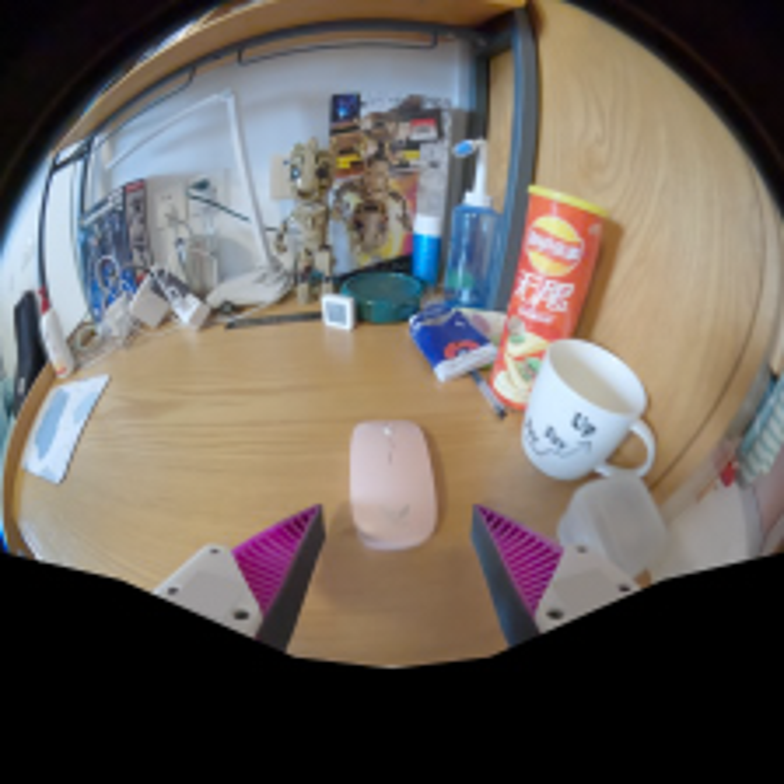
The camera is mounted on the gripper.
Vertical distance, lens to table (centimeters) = 21
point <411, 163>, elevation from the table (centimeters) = 22
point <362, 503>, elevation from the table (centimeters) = 2
